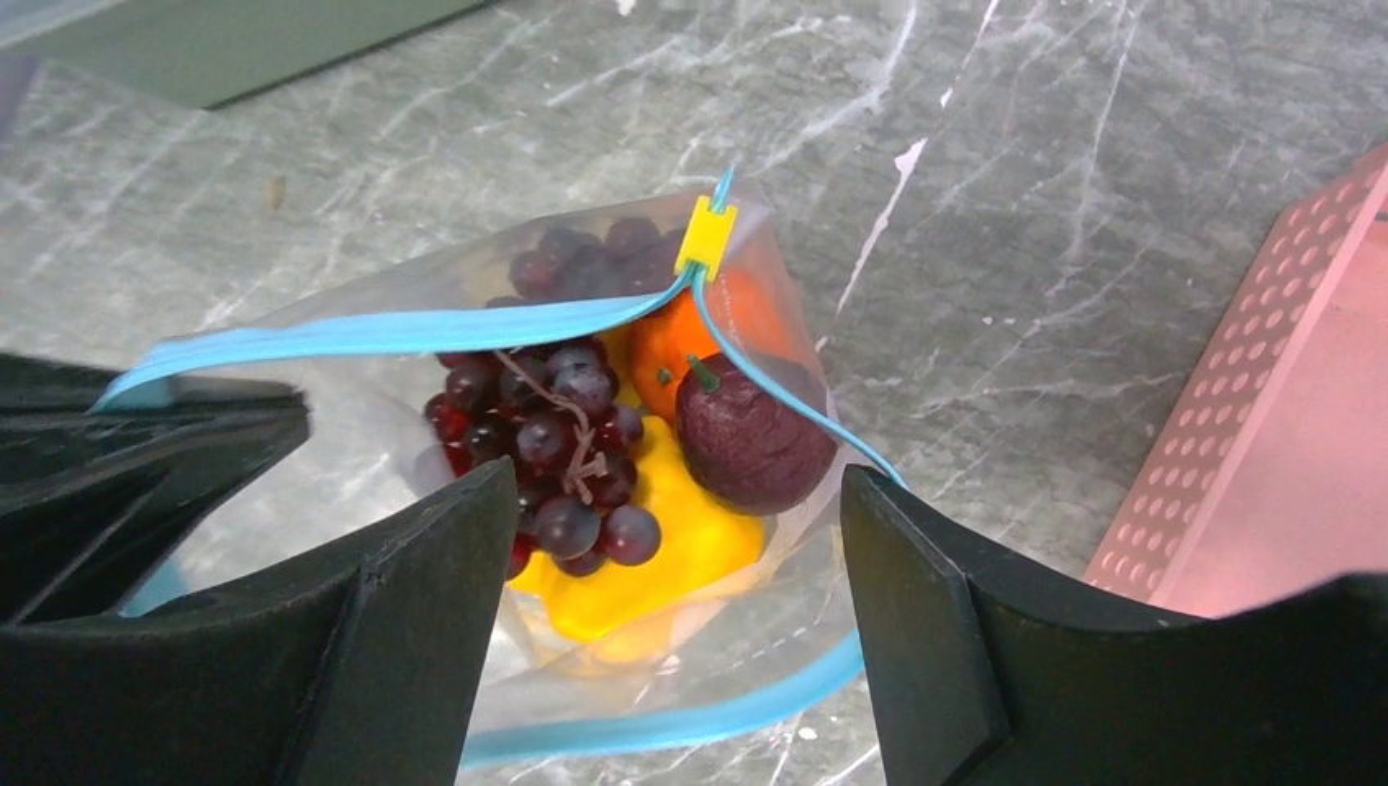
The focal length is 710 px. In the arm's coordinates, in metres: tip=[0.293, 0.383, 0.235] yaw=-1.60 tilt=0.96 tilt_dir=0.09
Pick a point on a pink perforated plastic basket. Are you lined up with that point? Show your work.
Pink perforated plastic basket: pixel (1251, 516)
Where the gripper would land if it went straight down: (732, 467)
Gap right in the image ~ 0.230 m
Gap up in the image ~ -0.026 m
Image right, in the arm's axes = (cos(yaw), sin(yaw)) = (cos(-1.60), sin(-1.60)) = (-0.029, -1.000)
Image up, in the arm's axes = (-sin(yaw), cos(yaw)) = (1.000, -0.029)
Move = gap right * image right + gap up * image up = 0.230 * (-0.029, -1.000) + (-0.026) * (1.000, -0.029) = (-0.033, -0.229) m
New position = tip + move = (0.293, 0.383) + (-0.033, -0.229) = (0.260, 0.154) m
Length of the move = sqrt((-0.033)**2 + (-0.229)**2) = 0.231 m
Lined up (within 0.02 m)? 0.231 >= 0.02, so no
